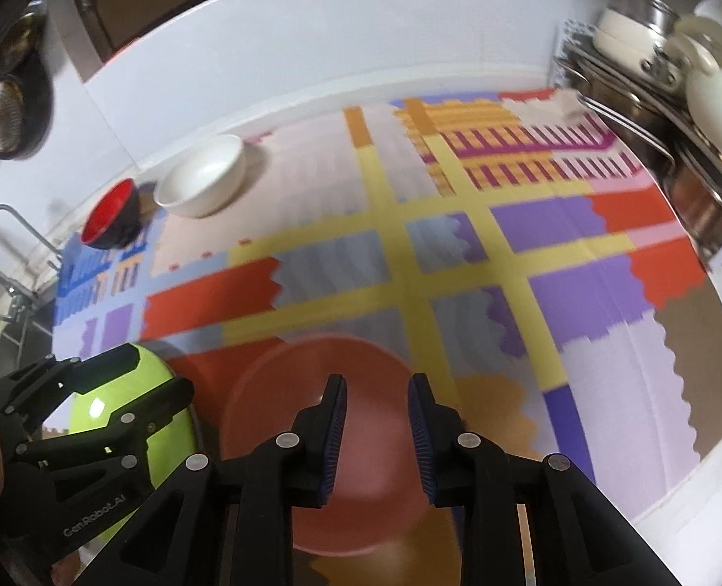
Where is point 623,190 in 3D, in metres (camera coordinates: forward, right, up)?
(0.253, 0.316, 0.129)

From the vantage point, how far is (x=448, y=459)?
0.072m

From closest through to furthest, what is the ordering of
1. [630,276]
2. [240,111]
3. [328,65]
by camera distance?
[630,276] → [328,65] → [240,111]

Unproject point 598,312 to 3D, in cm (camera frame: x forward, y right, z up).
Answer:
(19.7, 19.7, -1.5)

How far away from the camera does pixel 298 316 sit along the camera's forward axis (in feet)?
0.800

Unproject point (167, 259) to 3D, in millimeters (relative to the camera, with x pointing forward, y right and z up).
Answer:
(312, -232, 41)

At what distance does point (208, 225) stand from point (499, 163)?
13.37 inches

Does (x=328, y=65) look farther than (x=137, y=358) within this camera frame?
Yes

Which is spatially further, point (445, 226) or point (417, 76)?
point (417, 76)

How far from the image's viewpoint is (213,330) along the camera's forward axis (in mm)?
251

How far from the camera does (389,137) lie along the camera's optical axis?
0.342m

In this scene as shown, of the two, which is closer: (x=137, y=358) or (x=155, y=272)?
(x=137, y=358)

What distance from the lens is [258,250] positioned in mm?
287

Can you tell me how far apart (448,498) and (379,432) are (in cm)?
11.8

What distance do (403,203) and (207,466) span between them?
0.269 metres

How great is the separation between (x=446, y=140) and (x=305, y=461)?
36.0cm

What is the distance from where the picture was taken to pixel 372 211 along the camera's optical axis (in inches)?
11.22

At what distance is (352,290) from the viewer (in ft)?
0.809

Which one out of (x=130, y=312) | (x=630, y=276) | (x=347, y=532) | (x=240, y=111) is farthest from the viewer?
(x=240, y=111)

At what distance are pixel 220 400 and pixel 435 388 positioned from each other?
0.168 m

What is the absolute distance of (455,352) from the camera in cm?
20.8

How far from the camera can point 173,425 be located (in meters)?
0.189

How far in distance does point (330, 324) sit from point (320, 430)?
0.154 meters
